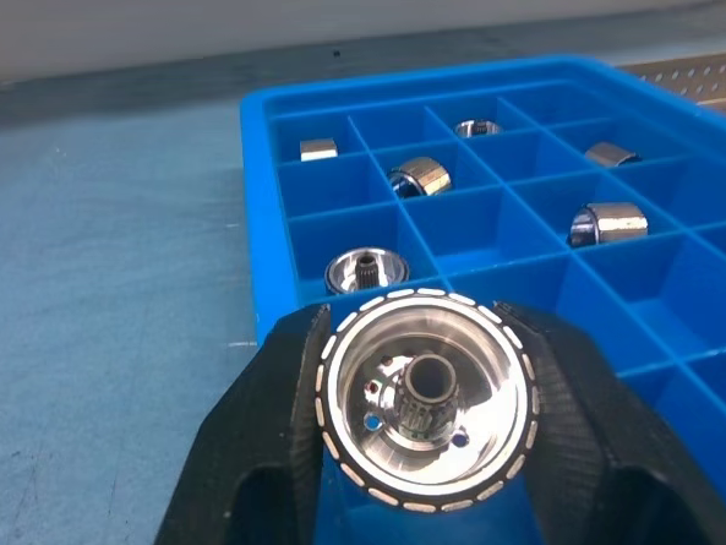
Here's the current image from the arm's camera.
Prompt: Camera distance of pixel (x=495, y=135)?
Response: It's about 27.6 centimetres away.

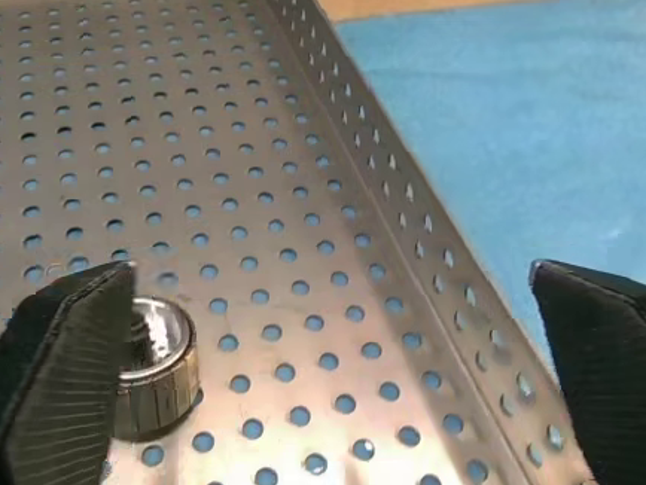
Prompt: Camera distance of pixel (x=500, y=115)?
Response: It's about 28.3 centimetres away.

